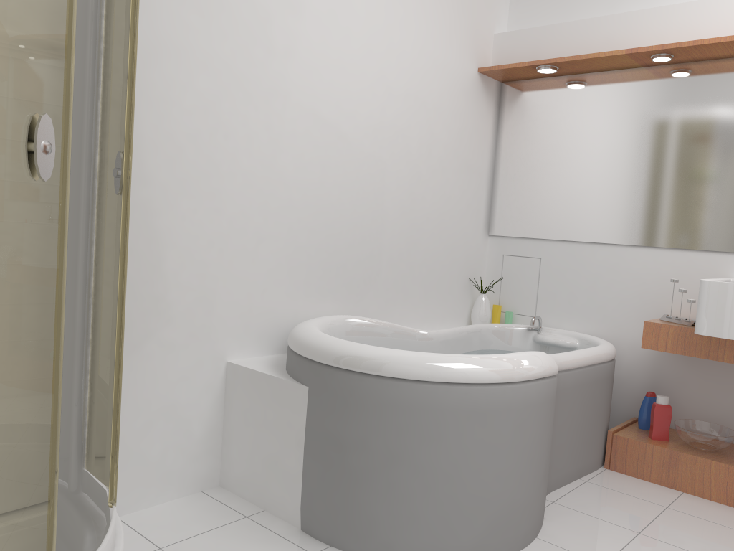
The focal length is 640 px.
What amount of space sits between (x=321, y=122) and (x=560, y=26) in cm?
152

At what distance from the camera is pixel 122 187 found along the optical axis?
5.23 ft

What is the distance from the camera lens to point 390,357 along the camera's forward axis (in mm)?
1961

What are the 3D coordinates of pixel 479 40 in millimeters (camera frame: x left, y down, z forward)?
(-612, -1280, 3467)

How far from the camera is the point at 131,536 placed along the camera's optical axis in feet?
6.63

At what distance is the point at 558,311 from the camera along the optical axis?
11.4 feet

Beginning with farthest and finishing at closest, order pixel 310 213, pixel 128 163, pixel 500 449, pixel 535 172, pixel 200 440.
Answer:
pixel 535 172
pixel 310 213
pixel 200 440
pixel 500 449
pixel 128 163

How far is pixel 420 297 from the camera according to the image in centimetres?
330

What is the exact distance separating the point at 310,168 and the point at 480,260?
57.1 inches

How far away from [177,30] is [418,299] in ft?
5.75

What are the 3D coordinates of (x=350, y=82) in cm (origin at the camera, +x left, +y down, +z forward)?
(7, -84, 275)

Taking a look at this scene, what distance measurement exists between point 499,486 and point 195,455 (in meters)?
1.11

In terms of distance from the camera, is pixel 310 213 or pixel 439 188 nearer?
pixel 310 213

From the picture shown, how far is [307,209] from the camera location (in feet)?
8.67

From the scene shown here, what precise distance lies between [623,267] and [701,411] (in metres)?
0.77

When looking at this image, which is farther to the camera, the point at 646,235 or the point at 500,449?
the point at 646,235

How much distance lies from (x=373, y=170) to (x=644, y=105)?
1.42 m

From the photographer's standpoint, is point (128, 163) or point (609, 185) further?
point (609, 185)

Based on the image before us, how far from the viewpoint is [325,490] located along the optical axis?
2059mm

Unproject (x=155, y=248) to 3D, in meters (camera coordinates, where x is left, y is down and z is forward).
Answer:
(0.71, -0.09, 2.14)

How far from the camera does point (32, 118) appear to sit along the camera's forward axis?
1.03 metres

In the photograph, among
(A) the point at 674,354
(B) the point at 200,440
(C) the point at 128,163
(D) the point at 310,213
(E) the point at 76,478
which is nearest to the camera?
(C) the point at 128,163

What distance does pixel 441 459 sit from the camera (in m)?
1.94
